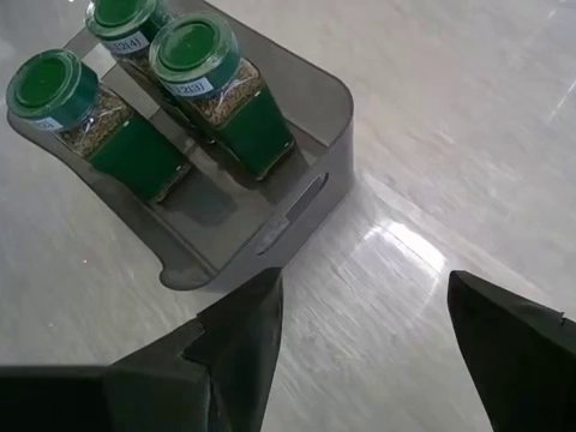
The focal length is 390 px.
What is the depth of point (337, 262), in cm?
26.3
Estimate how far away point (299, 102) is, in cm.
27.2
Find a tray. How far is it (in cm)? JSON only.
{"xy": [232, 223], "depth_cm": 28.6}
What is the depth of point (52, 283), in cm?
29.9
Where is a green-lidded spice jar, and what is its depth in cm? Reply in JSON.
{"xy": [60, 100], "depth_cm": 20.0}
